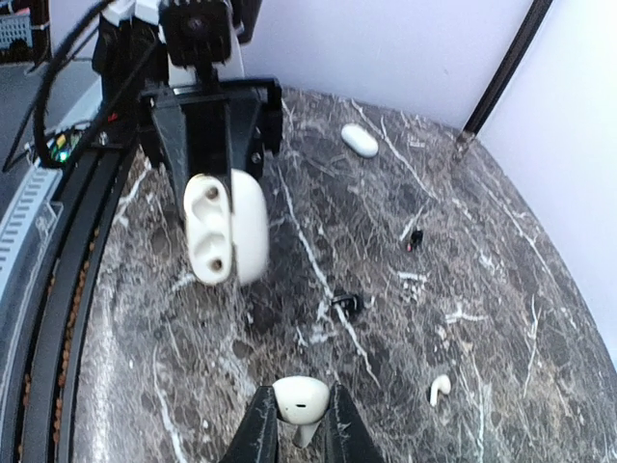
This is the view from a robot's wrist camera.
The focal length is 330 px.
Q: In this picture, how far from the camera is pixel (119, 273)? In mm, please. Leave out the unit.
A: 259
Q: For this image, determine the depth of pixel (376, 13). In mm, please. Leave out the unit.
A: 534
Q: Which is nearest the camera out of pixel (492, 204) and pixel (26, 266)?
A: pixel (26, 266)
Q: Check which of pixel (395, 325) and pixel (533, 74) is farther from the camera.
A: pixel (533, 74)
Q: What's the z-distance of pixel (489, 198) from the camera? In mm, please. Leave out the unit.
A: 527
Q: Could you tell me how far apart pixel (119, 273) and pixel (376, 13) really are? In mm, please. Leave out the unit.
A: 619
